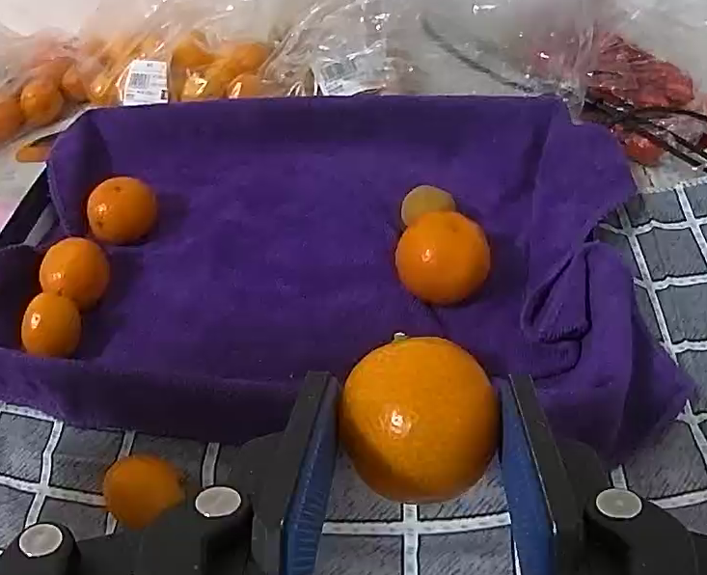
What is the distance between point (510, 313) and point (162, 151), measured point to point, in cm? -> 25.0cm
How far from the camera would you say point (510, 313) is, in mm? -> 271mm
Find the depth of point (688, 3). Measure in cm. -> 34.6cm
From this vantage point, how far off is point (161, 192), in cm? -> 36.2cm
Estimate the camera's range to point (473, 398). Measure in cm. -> 10.8cm
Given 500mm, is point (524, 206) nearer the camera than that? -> yep
